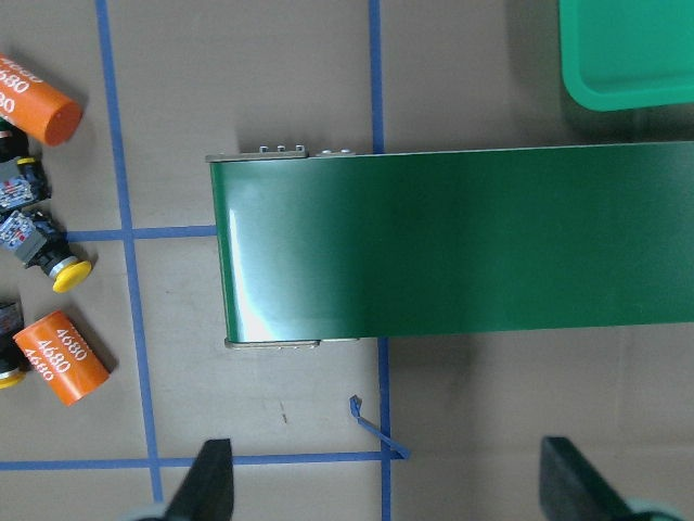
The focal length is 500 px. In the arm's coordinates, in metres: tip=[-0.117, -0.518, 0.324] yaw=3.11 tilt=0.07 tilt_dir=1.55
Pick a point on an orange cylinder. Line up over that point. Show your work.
Orange cylinder: pixel (33, 105)
Where the gripper would land: (364, 277)
Error right in the image ≈ -0.274 m
Error up in the image ≈ 0.141 m
Image right, in the arm's axes = (cos(yaw), sin(yaw)) = (cos(3.11), sin(3.11)) = (-1.000, 0.032)
Image up, in the arm's axes = (-sin(yaw), cos(yaw)) = (-0.032, -1.000)
Move = error right × image right + error up × image up = -0.274 × (-1.000, 0.032) + 0.141 × (-0.032, -1.000) = (0.269, -0.150) m
Goal = tip + move = (-0.117, -0.518) + (0.269, -0.150) = (0.152, -0.668) m
Length of the move = √(0.269² + (-0.150)²) = 0.308 m
Lined up to begin with (within 0.02 m)? 0.308 ≥ 0.02, so no
